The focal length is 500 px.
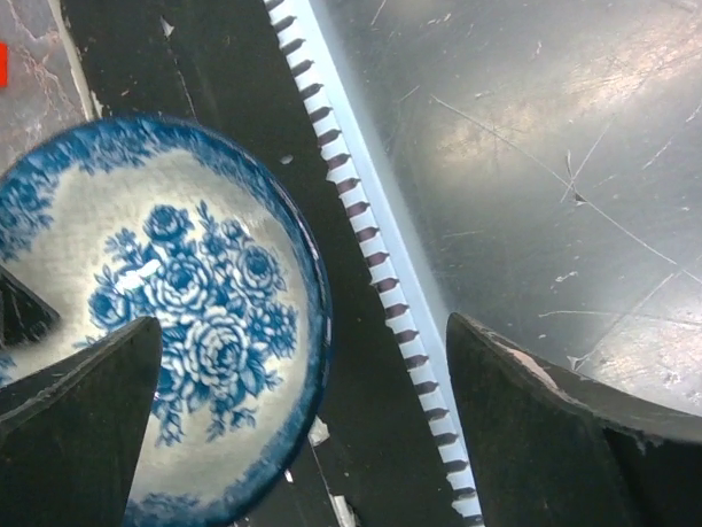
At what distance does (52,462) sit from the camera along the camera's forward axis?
8.1 centimetres

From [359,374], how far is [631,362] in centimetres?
9.7

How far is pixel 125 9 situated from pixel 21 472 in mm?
240

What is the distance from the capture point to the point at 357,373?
20.5 cm

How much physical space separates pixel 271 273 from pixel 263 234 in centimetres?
1.3

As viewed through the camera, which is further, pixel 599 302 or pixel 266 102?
pixel 266 102

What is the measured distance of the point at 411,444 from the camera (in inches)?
7.87

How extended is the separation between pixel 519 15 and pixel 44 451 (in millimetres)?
191

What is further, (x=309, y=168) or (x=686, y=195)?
(x=309, y=168)

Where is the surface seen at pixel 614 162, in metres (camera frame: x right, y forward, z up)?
(0.087, 0.172, 0.034)

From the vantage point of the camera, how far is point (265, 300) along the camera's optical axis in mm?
165

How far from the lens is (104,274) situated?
0.560ft

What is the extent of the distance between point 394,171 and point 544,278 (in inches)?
2.68

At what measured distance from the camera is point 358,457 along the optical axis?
0.208 metres

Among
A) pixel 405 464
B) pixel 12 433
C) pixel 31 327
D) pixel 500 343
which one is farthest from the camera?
pixel 405 464

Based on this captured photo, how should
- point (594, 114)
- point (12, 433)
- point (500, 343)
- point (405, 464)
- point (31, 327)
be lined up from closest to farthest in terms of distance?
point (12, 433) < point (500, 343) < point (31, 327) < point (594, 114) < point (405, 464)

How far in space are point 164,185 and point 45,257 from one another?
4.8 centimetres

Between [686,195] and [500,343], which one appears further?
[686,195]

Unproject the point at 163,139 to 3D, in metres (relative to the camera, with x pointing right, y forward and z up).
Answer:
(-0.055, 0.140, 0.036)

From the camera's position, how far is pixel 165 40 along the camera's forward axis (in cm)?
23.1

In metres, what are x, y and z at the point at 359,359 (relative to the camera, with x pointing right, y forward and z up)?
(0.003, 0.205, -0.040)

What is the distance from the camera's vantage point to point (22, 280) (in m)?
0.155

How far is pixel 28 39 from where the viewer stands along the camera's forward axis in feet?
0.875
